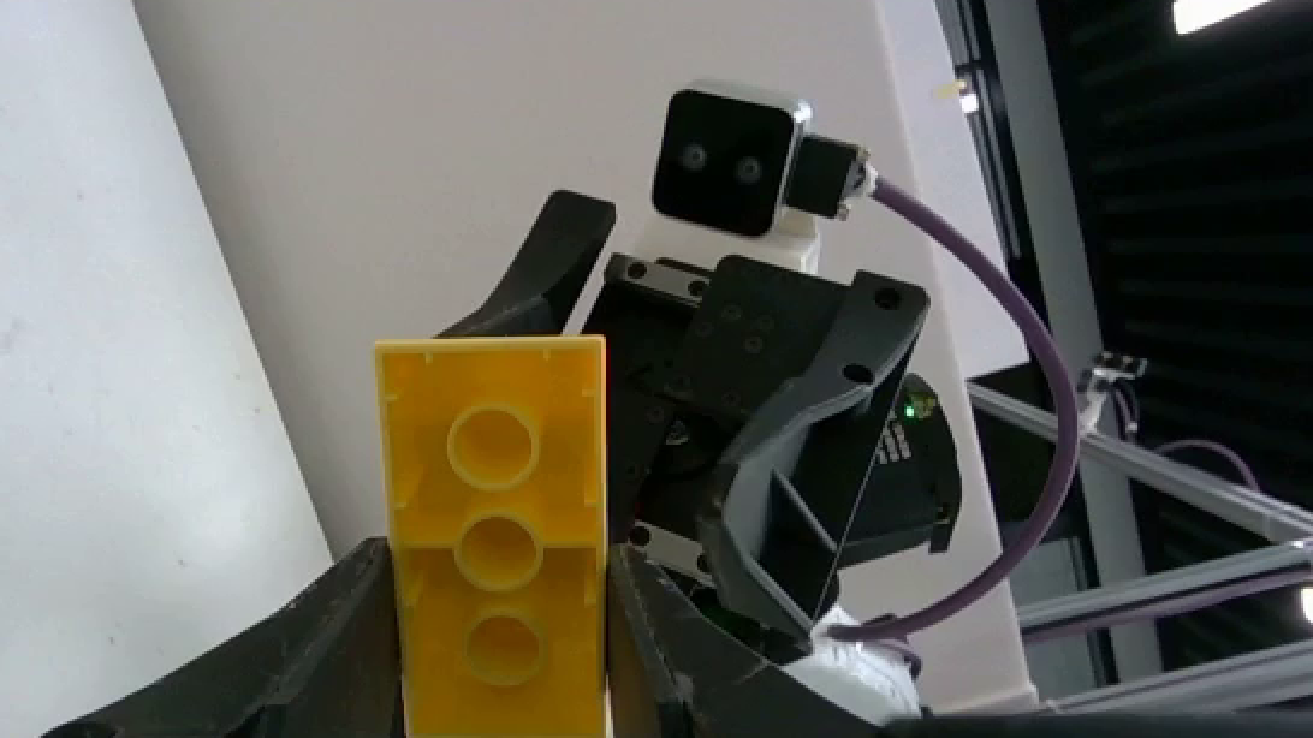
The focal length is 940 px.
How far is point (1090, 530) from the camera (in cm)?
387.2
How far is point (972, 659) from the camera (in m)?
0.830
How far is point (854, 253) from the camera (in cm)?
74.2
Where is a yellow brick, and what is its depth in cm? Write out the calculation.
Pixel: (491, 419)
Edges: (390, 538), (604, 538)
Span in the image = 604 - 390 = 214 px
Real span: about 3.2 cm
Distance = focal length * real span / span in the image = 940 * 3.2 / 214 = 14.1 cm
